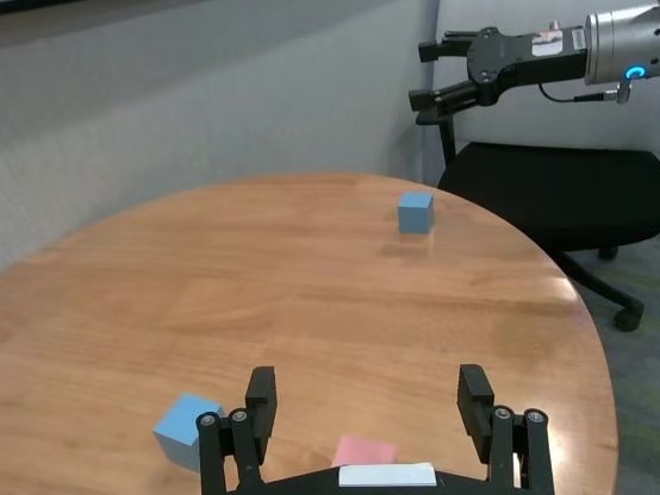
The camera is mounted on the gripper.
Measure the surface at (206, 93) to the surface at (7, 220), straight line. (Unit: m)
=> 0.331
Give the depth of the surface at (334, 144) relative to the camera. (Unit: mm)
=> 1044
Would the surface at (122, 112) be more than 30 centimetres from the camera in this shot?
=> Yes
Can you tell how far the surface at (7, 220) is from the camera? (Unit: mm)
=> 517
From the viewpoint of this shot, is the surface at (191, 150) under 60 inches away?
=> Yes
